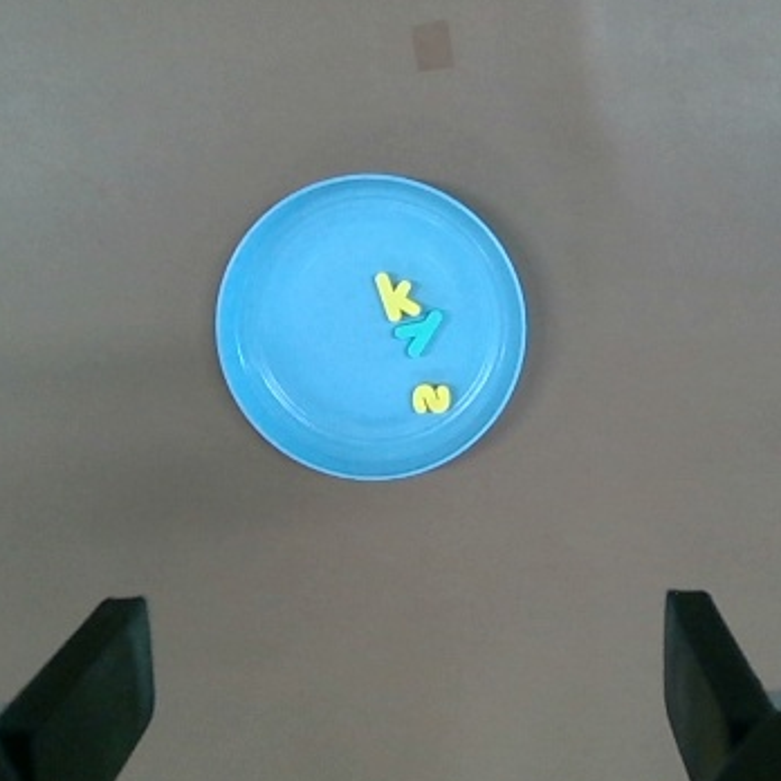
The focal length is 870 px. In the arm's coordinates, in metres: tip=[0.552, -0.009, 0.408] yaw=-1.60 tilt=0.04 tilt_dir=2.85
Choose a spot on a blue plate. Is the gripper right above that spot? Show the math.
Blue plate: pixel (317, 366)
Spot straight below the gripper: (457, 299)
Error right in the picture ≈ -0.094 m
Error up in the picture ≈ -0.043 m
Picture right, in the arm's axes = (cos(yaw), sin(yaw)) = (cos(-1.60), sin(-1.60)) = (-0.029, -1.000)
Picture up, in the arm's axes = (-sin(yaw), cos(yaw)) = (1.000, -0.029)
Move = error right × picture right + error up × picture up = -0.094 × (-0.029, -1.000) + (-0.043) × (1.000, -0.029) = (-0.040, 0.095) m
Target = tip + move = (0.552, -0.009) + (-0.040, 0.095) = (0.512, 0.086) m
Distance to move = √((-0.040)² + 0.095²) = 0.103 m
Lined up (within 0.02 m)? 0.103 ≥ 0.02, so no
